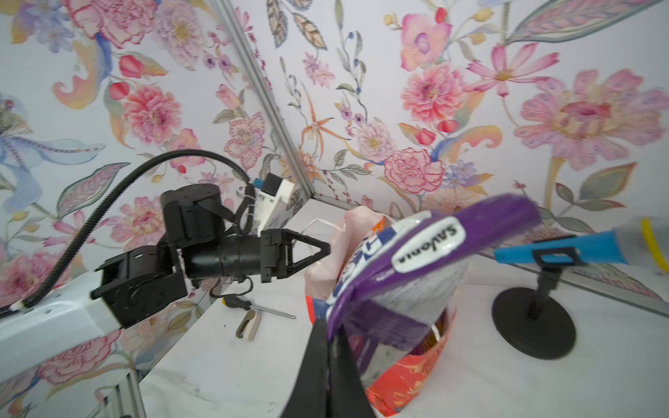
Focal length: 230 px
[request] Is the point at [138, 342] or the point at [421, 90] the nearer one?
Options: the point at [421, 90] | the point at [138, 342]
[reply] the point at [421, 90]
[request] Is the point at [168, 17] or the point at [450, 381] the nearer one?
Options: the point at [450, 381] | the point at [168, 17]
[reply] the point at [450, 381]
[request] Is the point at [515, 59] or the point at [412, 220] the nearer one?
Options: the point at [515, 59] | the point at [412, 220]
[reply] the point at [412, 220]
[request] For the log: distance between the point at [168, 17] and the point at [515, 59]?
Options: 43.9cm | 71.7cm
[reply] 71.7cm
